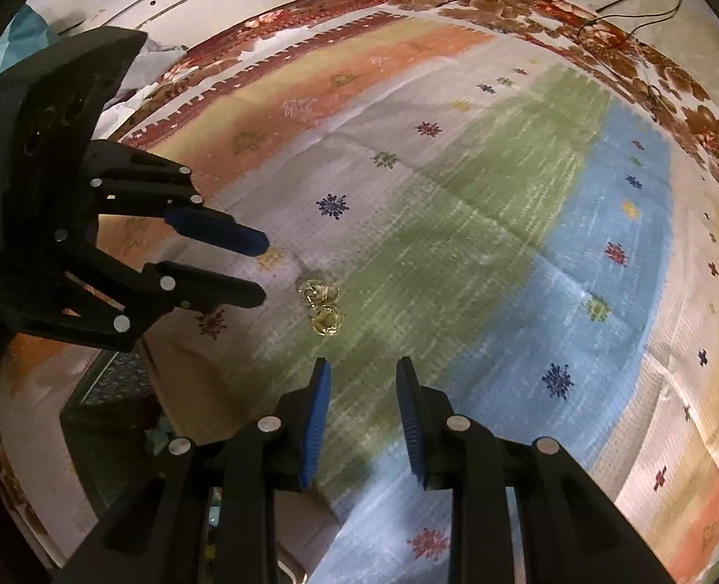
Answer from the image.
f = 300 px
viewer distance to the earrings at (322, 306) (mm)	181
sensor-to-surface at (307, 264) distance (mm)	193
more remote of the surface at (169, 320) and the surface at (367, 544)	surface at (169, 320)
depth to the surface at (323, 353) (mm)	169
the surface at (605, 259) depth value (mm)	167
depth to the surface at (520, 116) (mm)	236
